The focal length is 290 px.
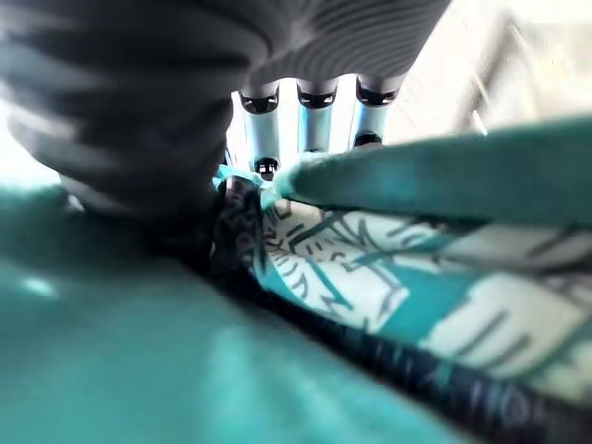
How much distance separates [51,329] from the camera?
7.1 centimetres

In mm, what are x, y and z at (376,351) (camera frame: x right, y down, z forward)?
(26, 32, 80)

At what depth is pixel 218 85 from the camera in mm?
66

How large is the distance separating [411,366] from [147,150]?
8.6cm

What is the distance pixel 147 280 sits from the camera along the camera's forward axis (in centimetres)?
9.3

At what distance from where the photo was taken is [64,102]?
0.06 metres

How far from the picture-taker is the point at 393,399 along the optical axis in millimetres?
74

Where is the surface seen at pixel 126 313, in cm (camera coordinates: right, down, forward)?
(-4.3, 2.1, 8.1)

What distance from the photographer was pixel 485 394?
63 millimetres

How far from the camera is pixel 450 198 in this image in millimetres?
75

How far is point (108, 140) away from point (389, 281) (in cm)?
8.0

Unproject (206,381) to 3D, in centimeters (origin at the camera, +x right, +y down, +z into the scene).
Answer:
(-1.8, 3.6, 7.2)

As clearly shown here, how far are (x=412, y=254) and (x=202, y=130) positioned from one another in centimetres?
6.4

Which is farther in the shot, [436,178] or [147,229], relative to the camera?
[147,229]

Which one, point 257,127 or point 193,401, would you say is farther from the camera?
point 257,127

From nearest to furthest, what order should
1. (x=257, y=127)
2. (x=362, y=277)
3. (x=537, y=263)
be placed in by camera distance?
(x=537, y=263), (x=362, y=277), (x=257, y=127)

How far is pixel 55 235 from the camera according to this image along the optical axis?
0.09m

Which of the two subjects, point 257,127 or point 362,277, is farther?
point 257,127

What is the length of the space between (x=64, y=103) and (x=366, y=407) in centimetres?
10.7

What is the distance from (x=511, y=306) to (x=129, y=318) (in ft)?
0.30

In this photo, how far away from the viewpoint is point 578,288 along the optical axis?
0.06 m

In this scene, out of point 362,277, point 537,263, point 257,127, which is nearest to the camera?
point 537,263

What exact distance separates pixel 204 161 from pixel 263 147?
5.1 cm
